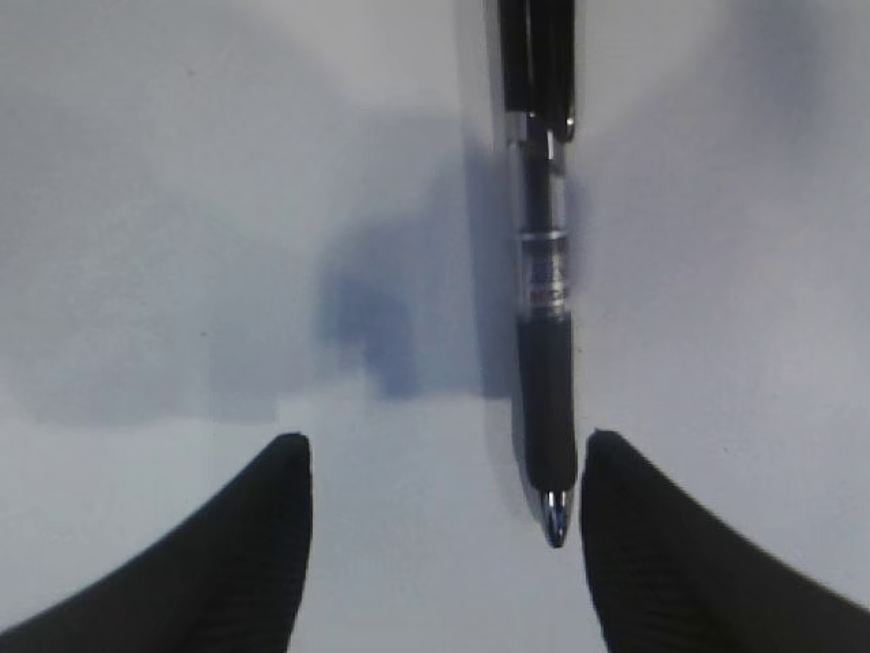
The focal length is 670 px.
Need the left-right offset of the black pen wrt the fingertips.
Right 0.016 m
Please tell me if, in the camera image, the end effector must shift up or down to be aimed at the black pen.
Up
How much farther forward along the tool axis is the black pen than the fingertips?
0.035 m
